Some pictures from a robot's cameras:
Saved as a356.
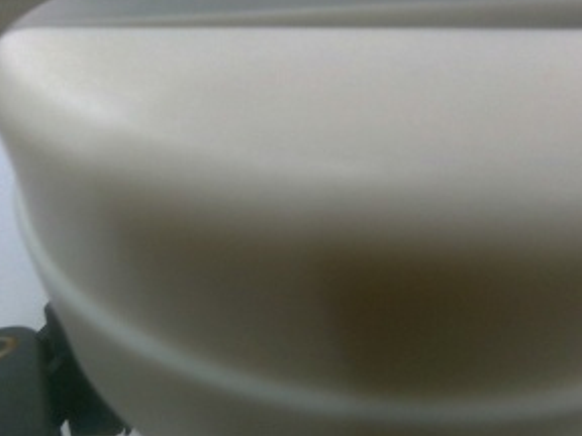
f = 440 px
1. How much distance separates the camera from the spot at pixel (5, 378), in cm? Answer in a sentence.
Along the camera's viewing axis, the spot at pixel (5, 378) is 6.5 centimetres out.
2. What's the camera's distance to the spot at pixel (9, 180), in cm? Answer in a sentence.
The distance from the camera to the spot at pixel (9, 180) comes out to 24.9 centimetres.
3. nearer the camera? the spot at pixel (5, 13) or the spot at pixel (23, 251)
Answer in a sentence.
Checking the spot at pixel (5, 13) against the spot at pixel (23, 251), the one with less depth is the spot at pixel (23, 251).
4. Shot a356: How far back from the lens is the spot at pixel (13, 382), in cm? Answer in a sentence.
The z-distance from the camera to the spot at pixel (13, 382) is 6.5 centimetres.
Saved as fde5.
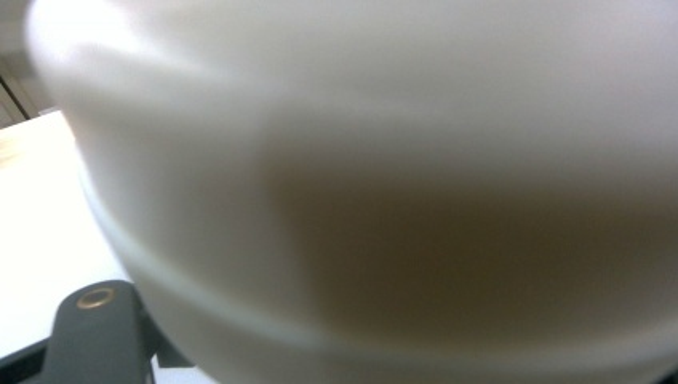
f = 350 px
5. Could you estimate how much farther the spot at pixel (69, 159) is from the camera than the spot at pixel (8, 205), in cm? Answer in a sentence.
The camera's distance to the spot at pixel (69, 159) is greater than its distance to the spot at pixel (8, 205) by 3.0 centimetres.
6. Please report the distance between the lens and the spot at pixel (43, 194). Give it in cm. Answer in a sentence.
Measured from the camera, the spot at pixel (43, 194) is 17.9 centimetres away.
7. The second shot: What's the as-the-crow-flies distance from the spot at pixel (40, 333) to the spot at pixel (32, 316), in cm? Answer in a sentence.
The spot at pixel (40, 333) and the spot at pixel (32, 316) are 1.2 centimetres apart.
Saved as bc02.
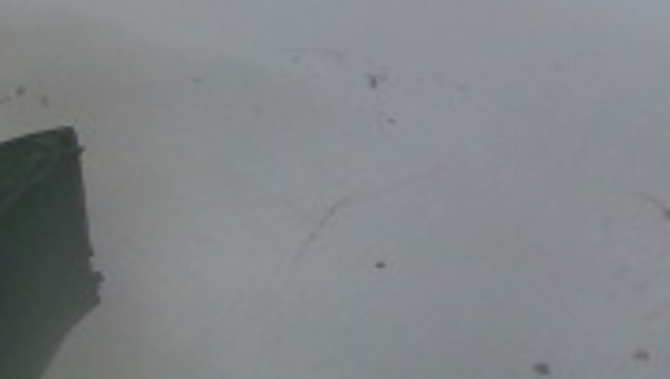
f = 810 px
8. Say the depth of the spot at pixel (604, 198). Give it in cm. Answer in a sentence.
Seen from the camera, the spot at pixel (604, 198) lies at a depth of 21.6 centimetres.
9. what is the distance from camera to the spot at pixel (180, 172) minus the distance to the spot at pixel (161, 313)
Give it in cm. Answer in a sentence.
The offset in depth of the spot at pixel (180, 172) relative to the spot at pixel (161, 313) is 4.1 centimetres.
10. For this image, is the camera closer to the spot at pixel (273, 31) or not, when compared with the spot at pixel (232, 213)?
No
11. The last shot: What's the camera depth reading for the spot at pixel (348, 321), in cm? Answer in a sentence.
The distance between the lens and the spot at pixel (348, 321) is 18.8 centimetres.
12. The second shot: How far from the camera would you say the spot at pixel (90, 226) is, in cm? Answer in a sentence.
The spot at pixel (90, 226) appears at a camera distance of 16.3 centimetres.
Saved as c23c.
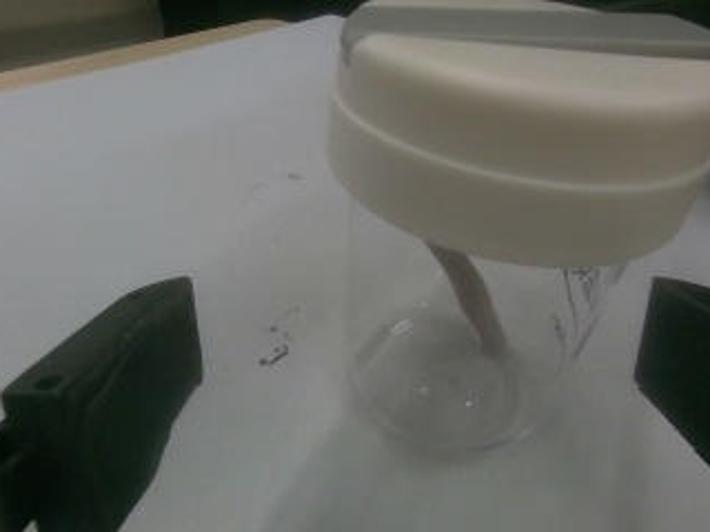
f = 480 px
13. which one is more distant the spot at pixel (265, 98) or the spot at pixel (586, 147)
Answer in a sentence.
When the spot at pixel (265, 98) and the spot at pixel (586, 147) are compared by camera distance, the farther is the spot at pixel (265, 98).
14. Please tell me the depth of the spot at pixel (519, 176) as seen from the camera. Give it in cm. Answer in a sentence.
From where the picture was taken, the spot at pixel (519, 176) is about 7.8 centimetres away.
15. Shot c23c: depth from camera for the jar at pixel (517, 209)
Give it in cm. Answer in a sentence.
Seen from the camera, the jar at pixel (517, 209) lies at a depth of 8.0 centimetres.
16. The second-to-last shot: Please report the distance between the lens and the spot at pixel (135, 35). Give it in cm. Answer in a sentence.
From where the picture was taken, the spot at pixel (135, 35) is about 30.1 centimetres away.
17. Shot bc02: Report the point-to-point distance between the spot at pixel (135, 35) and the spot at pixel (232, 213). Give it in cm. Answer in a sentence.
A straight line from the spot at pixel (135, 35) to the spot at pixel (232, 213) would be 11.4 centimetres long.
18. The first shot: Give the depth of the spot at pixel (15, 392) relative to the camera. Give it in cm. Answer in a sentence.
The z-distance from the camera to the spot at pixel (15, 392) is 6.3 centimetres.
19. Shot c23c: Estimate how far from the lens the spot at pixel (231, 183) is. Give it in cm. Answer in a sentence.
As far as I can tell, the spot at pixel (231, 183) is 26.8 centimetres from the camera.
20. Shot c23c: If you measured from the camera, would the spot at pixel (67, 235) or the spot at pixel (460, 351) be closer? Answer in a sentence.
Looking at the spot at pixel (67, 235) and the spot at pixel (460, 351), the camera sits closer to the spot at pixel (460, 351).
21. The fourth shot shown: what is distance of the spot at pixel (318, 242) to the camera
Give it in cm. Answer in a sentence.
The distance from the camera to the spot at pixel (318, 242) comes out to 23.2 centimetres.
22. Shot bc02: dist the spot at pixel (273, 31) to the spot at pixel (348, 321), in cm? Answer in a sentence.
Taking depth into account, the spot at pixel (273, 31) and the spot at pixel (348, 321) are 14.4 centimetres apart.
